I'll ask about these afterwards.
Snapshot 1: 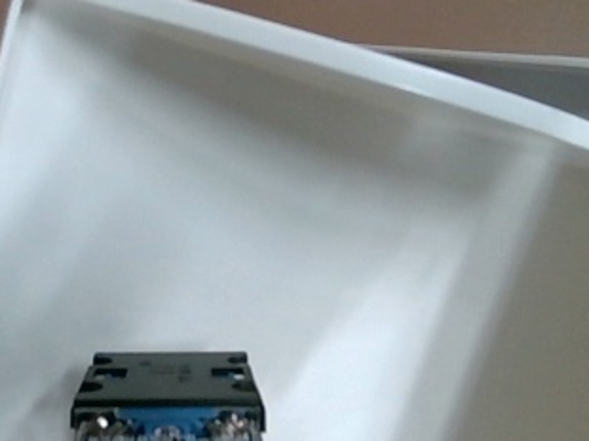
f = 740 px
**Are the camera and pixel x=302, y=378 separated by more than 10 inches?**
No.

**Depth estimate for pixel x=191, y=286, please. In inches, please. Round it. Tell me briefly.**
From the viewpoint of this photo, pixel x=191, y=286 is 7 inches away.

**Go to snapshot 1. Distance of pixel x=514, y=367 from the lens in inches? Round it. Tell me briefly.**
From where the picture was taken, pixel x=514, y=367 is about 8 inches away.

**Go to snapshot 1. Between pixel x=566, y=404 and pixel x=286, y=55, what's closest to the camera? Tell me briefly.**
The nearer to the camera, of pixel x=566, y=404 and pixel x=286, y=55, is pixel x=286, y=55.

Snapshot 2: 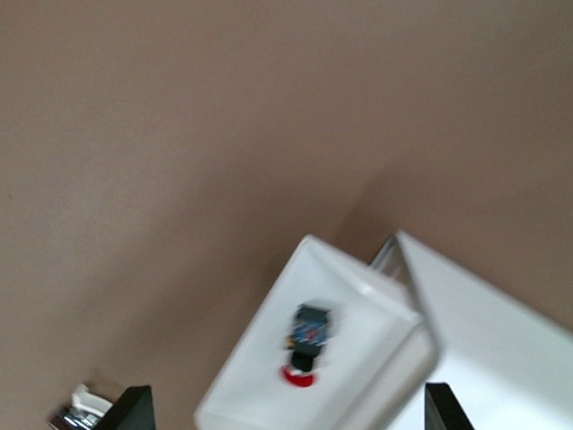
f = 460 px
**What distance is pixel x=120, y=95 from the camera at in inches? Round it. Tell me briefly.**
Relative to the camera, pixel x=120, y=95 sits at a depth of 23 inches.

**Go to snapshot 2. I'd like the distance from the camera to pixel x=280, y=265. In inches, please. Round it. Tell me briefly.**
Along the camera's viewing axis, pixel x=280, y=265 is 25 inches out.

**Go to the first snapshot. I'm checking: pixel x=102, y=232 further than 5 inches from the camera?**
Yes.

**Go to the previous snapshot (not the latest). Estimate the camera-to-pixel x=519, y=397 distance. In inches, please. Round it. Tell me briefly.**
The depth of pixel x=519, y=397 is 7 inches.

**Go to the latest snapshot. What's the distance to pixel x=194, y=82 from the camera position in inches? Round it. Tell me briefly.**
The camera is separated from pixel x=194, y=82 by 22 inches.

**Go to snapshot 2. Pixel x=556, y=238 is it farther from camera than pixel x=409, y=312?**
Yes.

